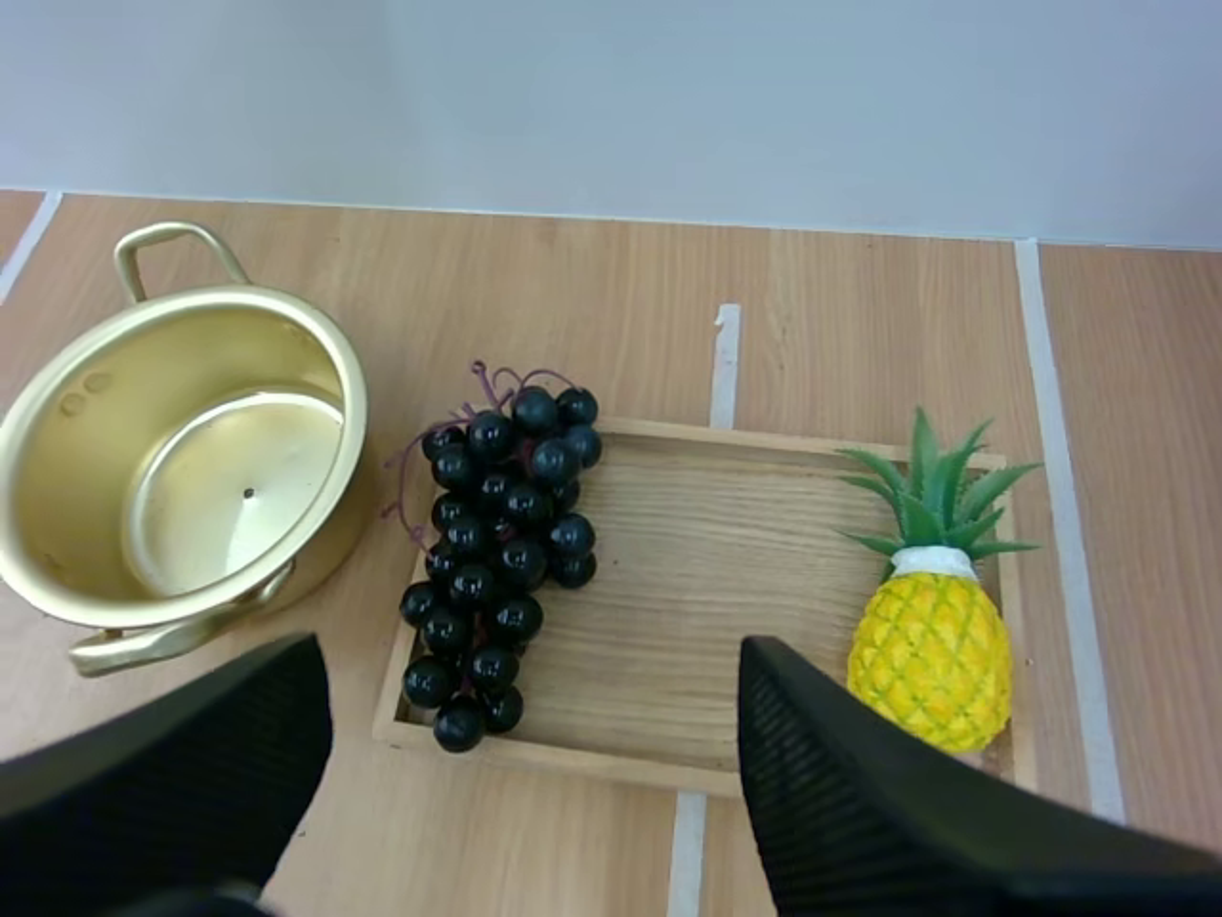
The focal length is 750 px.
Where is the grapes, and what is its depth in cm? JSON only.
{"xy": [493, 556], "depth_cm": 31.0}
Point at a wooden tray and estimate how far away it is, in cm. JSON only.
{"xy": [709, 572], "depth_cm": 34.2}
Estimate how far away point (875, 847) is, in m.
0.068
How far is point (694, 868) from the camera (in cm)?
29.6
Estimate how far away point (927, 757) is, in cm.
7.4
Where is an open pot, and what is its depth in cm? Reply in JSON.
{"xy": [75, 440], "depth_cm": 35.0}
